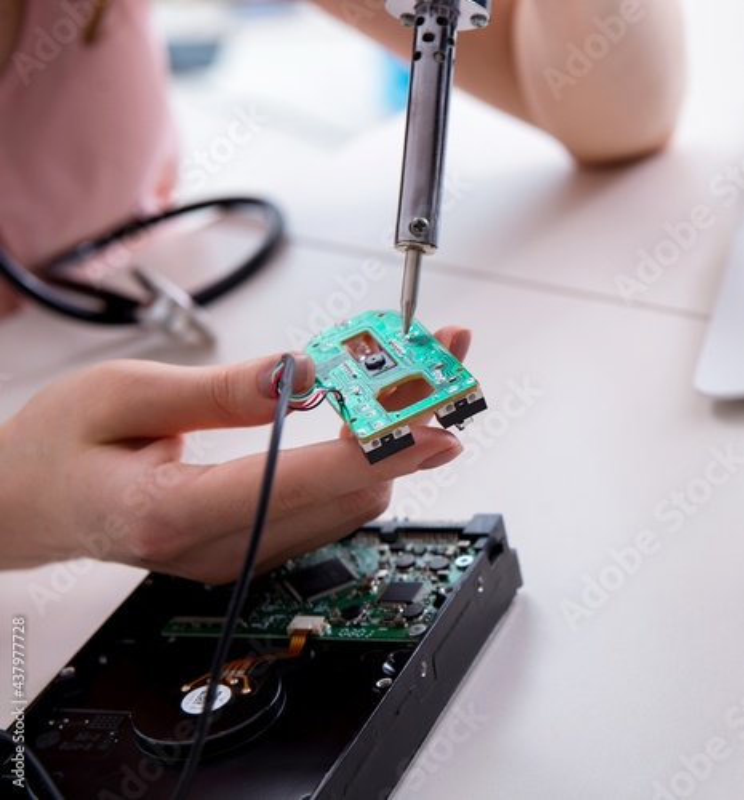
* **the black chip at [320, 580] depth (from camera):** 19.7 inches.
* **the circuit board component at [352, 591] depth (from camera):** 19.5 inches.
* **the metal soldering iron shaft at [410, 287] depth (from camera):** 17.8 inches.
